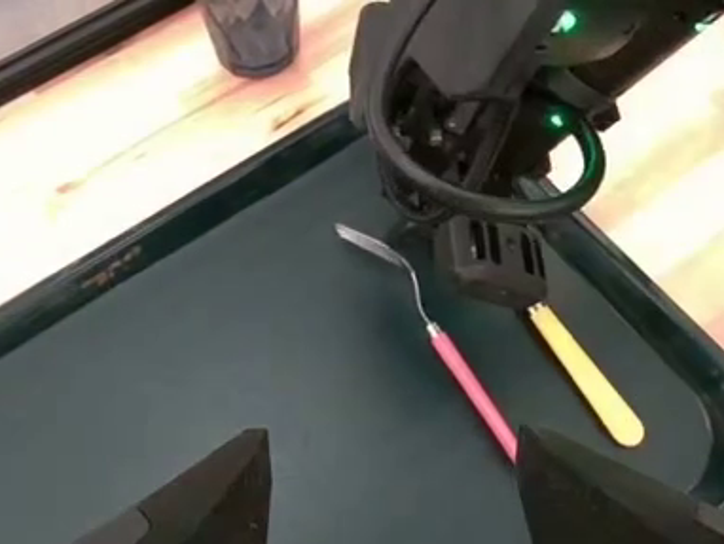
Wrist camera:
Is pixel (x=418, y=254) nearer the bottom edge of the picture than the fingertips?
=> No.
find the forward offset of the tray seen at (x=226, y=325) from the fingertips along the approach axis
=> 28.5 centimetres.
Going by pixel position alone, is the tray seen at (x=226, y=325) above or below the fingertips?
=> Above.
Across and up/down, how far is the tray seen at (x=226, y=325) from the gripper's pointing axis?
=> Left 8.2 centimetres, down 6.7 centimetres.
